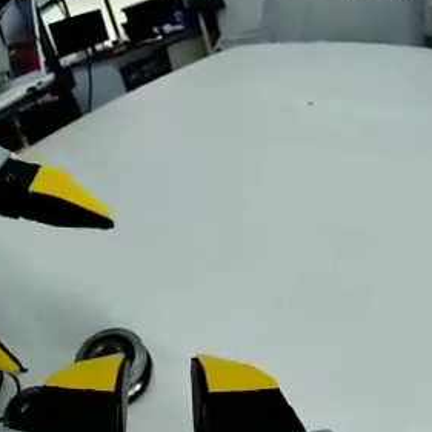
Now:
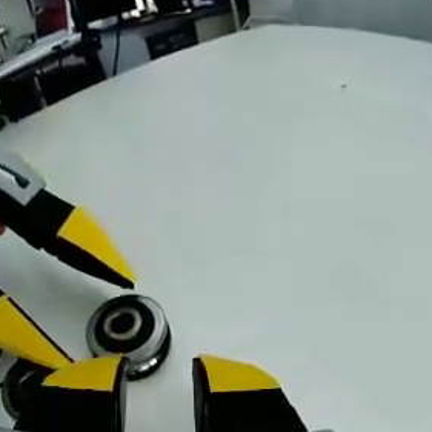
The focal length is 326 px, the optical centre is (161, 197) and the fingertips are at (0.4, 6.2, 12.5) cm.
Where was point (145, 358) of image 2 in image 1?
[130, 384]
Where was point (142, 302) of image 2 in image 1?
[123, 335]
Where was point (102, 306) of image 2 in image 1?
[88, 340]
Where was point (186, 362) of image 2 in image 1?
[181, 369]
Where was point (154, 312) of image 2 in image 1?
[135, 345]
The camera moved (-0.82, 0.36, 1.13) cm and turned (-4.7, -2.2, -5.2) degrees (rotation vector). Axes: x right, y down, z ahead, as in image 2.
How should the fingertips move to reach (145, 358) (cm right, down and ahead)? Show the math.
Match in image 1: (130, 384)
Lens distortion: too large to triangulate
Estimated depth ~ 13.9 cm
Right of the camera ~ -0.7 cm
Down from the camera ~ 7.5 cm
Offset = (right, down, depth) - fingertips = (-0.7, 7.5, 13.9) - (0.4, 6.2, 12.5) = (-1.1, 1.3, 1.4) cm
If I closed now, would that point be between the fingertips? maybe
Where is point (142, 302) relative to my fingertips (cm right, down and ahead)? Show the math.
Match in image 1: (123, 335)
Lens distortion: too large to triangulate
Estimated depth ~ 15.9 cm
Right of the camera ~ -1.0 cm
Down from the camera ~ 5.3 cm
Offset = (right, down, depth) - fingertips = (-1.0, 5.3, 15.9) - (0.4, 6.2, 12.5) = (-1.4, -0.9, 3.4) cm
If I closed now, would that point be between the fingertips? no
